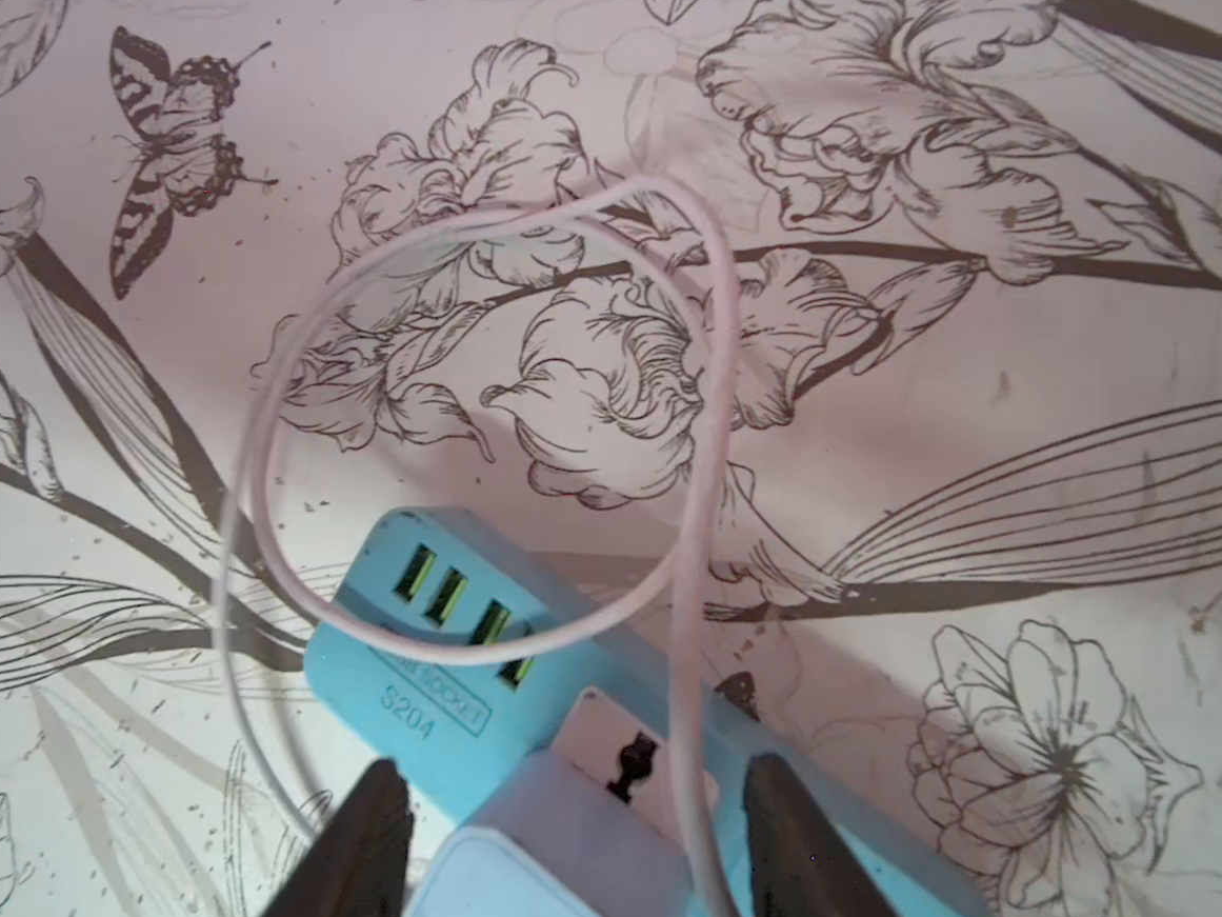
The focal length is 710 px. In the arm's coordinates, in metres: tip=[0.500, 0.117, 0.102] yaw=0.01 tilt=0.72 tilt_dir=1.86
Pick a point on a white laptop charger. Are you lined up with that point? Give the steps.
White laptop charger: pixel (553, 894)
Going straight down, the gripper lands at: (640, 718)
Gap right in the image ≈ -0.008 m
Gap up in the image ≈ -0.017 m
Image right, in the arm's axes = (cos(yaw), sin(yaw)) = (cos(0.01), sin(0.01)) = (1.000, 0.010)
Image up, in the arm's axes = (-sin(yaw), cos(yaw)) = (-0.010, 1.000)
Move = gap right * image right + gap up * image up = -0.008 * (1.000, 0.010) + (-0.017) * (-0.010, 1.000) = (-0.008, -0.017) m
New position = tip + move = (0.500, 0.117) + (-0.008, -0.017) = (0.492, 0.100) m
Length of the move = sqrt((-0.008)^2 + (-0.017)^2) = 0.019 m
Lined up (within 0.02 m)? 0.019 < 0.02, so yes
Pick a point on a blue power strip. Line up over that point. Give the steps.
Blue power strip: pixel (413, 675)
Going straight down, the gripper lands at: (640, 718)
Gap right in the image ≈ -0.053 m
Gap up in the image ≈ 0.007 m
Image right, in the arm's axes = (cos(yaw), sin(yaw)) = (cos(0.01), sin(0.01)) = (1.000, 0.010)
Image up, in the arm's axes = (-sin(yaw), cos(yaw)) = (-0.010, 1.000)
Move = gap right * image right + gap up * image up = -0.053 * (1.000, 0.010) + 0.007 * (-0.010, 1.000) = (-0.053, 0.006) m
New position = tip + move = (0.500, 0.117) + (-0.053, 0.006) = (0.447, 0.123) m
Length of the move = sqrt((-0.053)^2 + 0.006^2) = 0.053 m
Lined up before the move (within 0.02 m)? 0.053 >= 0.02, so no
